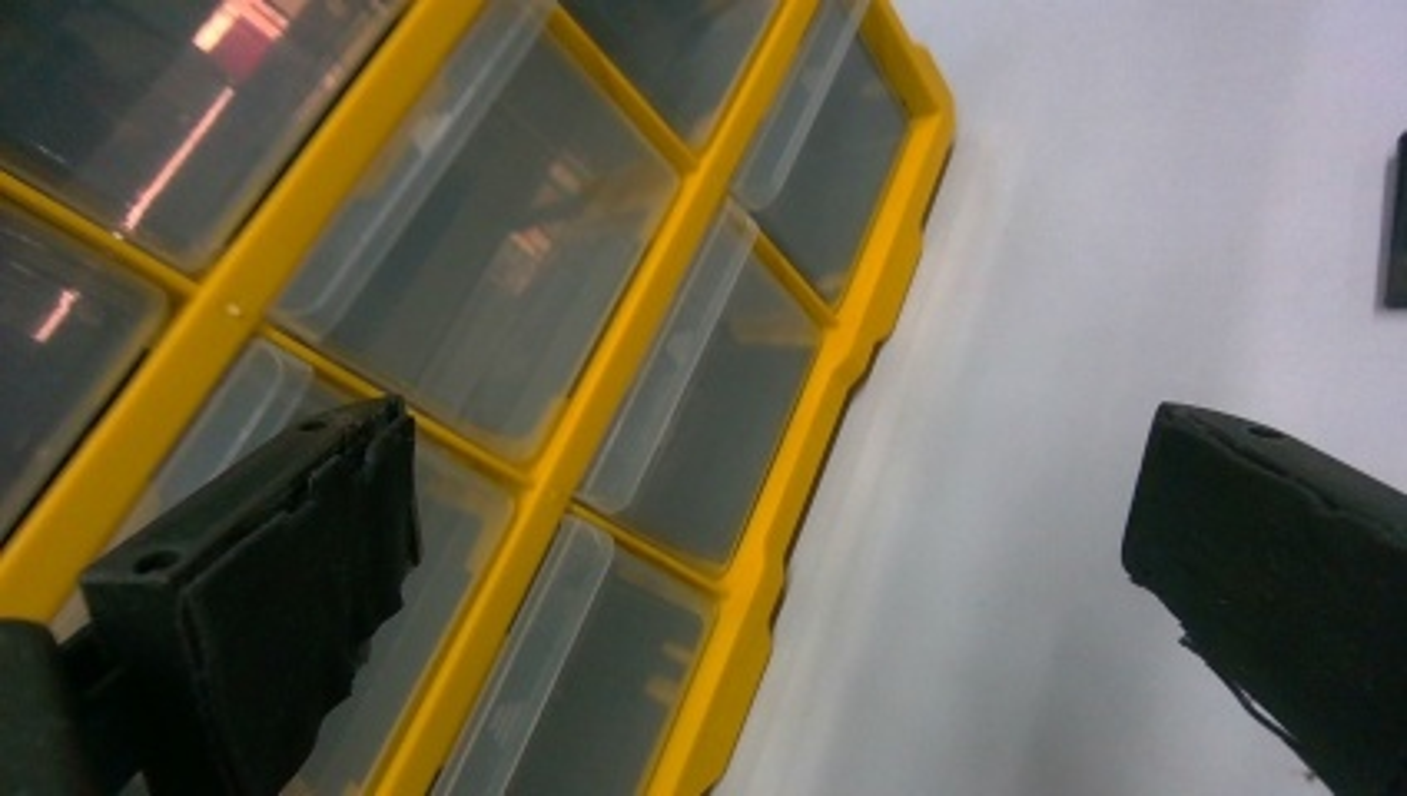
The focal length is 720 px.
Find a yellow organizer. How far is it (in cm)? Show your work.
Location: (545, 213)
Edges: (21, 396), (847, 396)
Size in the image = 847 − 21 = 826 px
Actual size ≈ 25.0 cm
Depth = focal length × actual size ÷ size in the image = 720 × 25.0 ÷ 826 = 21.8 cm
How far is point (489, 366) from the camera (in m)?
0.202
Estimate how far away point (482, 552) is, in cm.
20.2
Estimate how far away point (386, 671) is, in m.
0.185
